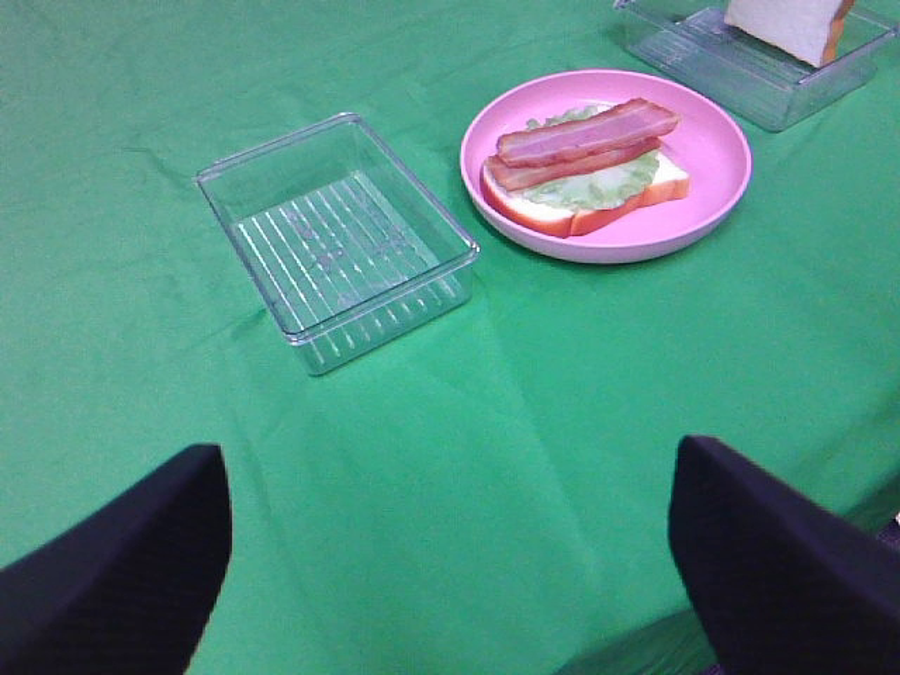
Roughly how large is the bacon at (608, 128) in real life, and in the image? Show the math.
True size ≈ 13.6 cm
Edges: (500, 158), (671, 111)
Apparent size = √((671 − 500)² + (158 − 111)²) = 177 px
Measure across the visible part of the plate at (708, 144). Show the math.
True size ≈ 20.7 cm
Edges: (461, 165), (751, 165)
Apparent size = 751 − 461 = 290 px
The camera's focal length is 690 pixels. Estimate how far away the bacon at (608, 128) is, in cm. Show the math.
Distance = focal length × true size ÷ apparent size = 690 × 13.6 ÷ 177 = 53.0 cm
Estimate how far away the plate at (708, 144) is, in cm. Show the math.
Distance = focal length × true size ÷ apparent size = 690 × 20.7 ÷ 290 = 49.3 cm
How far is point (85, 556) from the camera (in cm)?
8.2
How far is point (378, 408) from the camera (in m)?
0.419
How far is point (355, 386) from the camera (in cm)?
43.1
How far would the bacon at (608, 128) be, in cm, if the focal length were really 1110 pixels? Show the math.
Distance = focal length × true size ÷ apparent size = 1110 × 13.6 ÷ 177 = 85.3 cm
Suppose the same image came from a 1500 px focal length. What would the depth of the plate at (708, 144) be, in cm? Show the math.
Distance = focal length × true size ÷ apparent size = 1500 × 20.7 ÷ 290 = 107.1 cm
